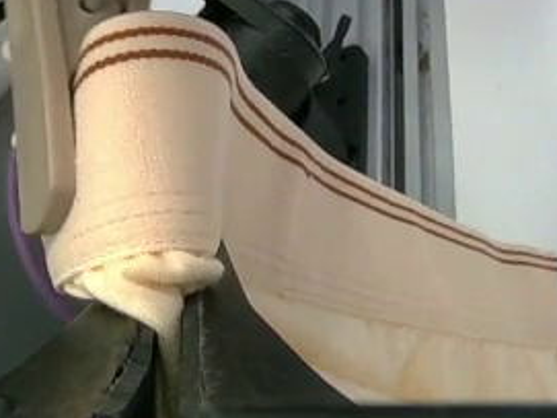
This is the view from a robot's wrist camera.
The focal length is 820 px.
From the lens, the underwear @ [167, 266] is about 11 centimeters away.
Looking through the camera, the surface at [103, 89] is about 12 centimeters away.
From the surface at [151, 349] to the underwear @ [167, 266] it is 2 centimeters.
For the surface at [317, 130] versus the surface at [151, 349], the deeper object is the surface at [317, 130].
